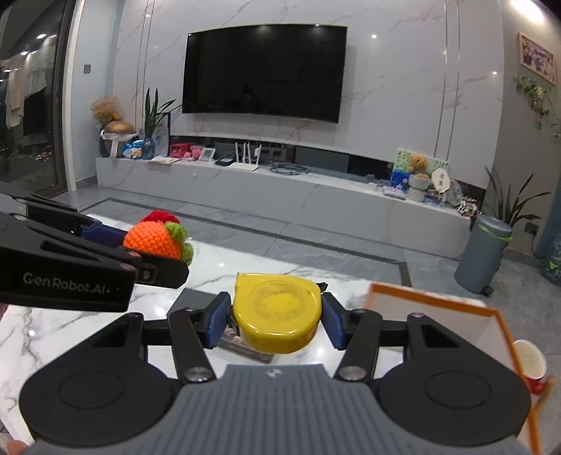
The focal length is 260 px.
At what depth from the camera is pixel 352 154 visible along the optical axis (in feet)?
5.482

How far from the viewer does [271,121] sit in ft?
5.595

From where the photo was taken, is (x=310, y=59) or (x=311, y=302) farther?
(x=310, y=59)

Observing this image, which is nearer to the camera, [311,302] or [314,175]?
[311,302]

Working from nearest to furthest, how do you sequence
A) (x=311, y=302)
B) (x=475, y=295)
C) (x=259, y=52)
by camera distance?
(x=311, y=302) < (x=475, y=295) < (x=259, y=52)

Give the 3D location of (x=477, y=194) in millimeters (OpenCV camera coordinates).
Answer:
(1462, -271, 1403)

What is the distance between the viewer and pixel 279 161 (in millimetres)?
1840

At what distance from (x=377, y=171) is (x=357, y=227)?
47.2cm

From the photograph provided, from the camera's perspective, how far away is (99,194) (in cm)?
190.5

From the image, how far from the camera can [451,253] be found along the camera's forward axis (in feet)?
4.484

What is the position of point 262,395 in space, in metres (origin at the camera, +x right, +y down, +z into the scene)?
(-0.003, 0.036, 0.046)

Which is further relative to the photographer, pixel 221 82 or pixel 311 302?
pixel 221 82

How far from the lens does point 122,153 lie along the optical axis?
6.342 ft

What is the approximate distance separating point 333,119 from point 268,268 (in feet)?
4.487

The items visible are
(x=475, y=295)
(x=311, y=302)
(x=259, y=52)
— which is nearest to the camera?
(x=311, y=302)

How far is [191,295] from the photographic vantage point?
0.375 meters

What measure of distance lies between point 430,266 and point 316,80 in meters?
1.375

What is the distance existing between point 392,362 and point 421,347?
332 millimetres

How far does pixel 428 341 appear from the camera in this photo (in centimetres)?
7.1

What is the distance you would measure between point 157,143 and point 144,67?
2.648ft

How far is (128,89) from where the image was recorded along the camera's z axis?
1881mm

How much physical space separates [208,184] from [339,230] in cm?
94.9

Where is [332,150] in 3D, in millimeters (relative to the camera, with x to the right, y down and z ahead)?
(384, -558, 1666)
